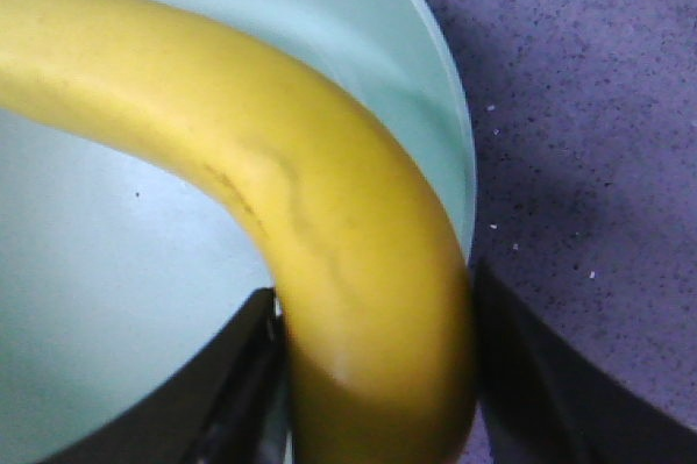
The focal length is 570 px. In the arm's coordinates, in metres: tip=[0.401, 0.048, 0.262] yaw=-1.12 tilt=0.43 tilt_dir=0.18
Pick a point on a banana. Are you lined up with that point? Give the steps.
Banana: at (142, 77)
Spot straight below the gripper: (382, 328)
Error right in the image ≈ -0.041 m
Error up in the image ≈ 0.048 m
Image right, in the arm's axes = (cos(yaw), sin(yaw)) = (cos(-1.12), sin(-1.12)) = (0.436, -0.900)
Image up, in the arm's axes = (-sin(yaw), cos(yaw)) = (0.900, 0.436)
Move = error right × image right + error up × image up = -0.041 × (0.436, -0.900) + 0.048 × (0.900, 0.436) = (0.025, 0.058) m
New position = tip + move = (0.401, 0.048) + (0.025, 0.058) = (0.426, 0.106) m
Length of the move = √(0.025² + 0.058²) = 0.063 m
Lined up (within 0.02 m)? 0.063 ≥ 0.02, so no
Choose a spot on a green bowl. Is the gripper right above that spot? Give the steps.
Green bowl: at (127, 266)
Spot straight below the gripper: (382, 328)
Error right in the image ≈ -0.089 m
Error up in the image ≈ 0.001 m
Image right, in the arm's axes = (cos(yaw), sin(yaw)) = (cos(-1.12), sin(-1.12)) = (0.436, -0.900)
Image up, in the arm's axes = (-sin(yaw), cos(yaw)) = (0.900, 0.436)
Move = error right × image right + error up × image up = -0.089 × (0.436, -0.900) + 0.001 × (0.900, 0.436) = (-0.038, 0.081) m
New position = tip + move = (0.401, 0.048) + (-0.038, 0.081) = (0.363, 0.129) m
Length of the move = √((-0.038)² + 0.081²) = 0.089 m
Lined up (within 0.02 m)? 0.089 ≥ 0.02, so no
